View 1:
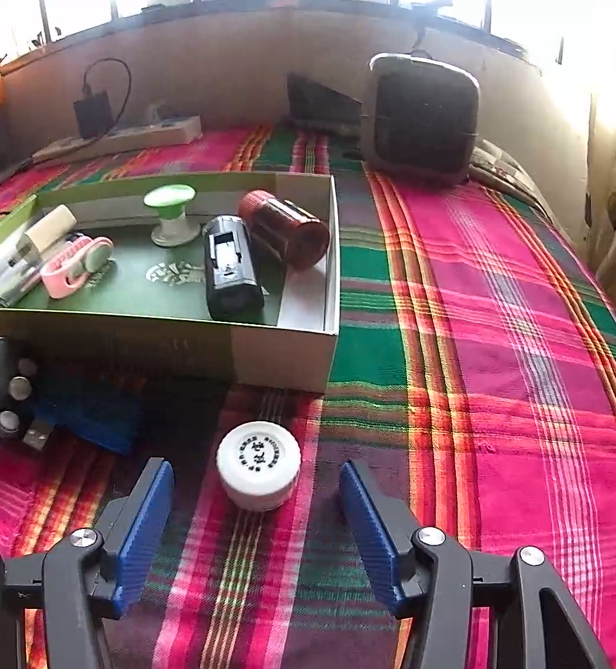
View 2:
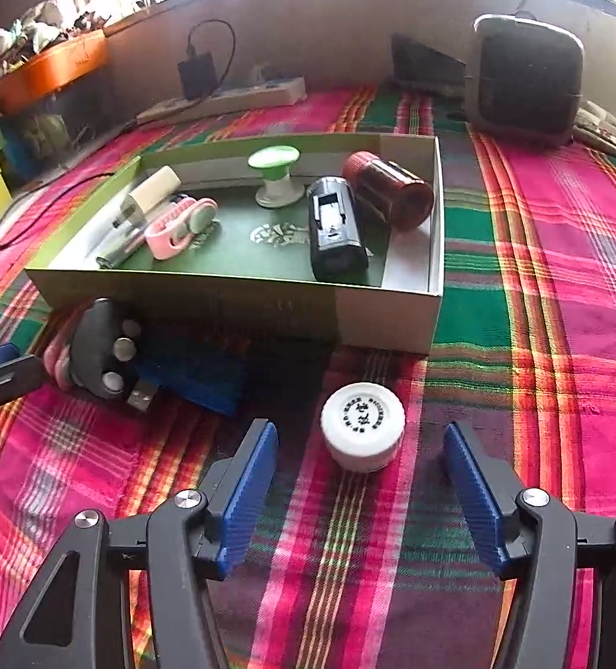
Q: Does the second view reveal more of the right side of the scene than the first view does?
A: no
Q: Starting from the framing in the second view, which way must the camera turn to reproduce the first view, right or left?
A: right
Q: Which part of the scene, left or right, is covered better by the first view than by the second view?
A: right
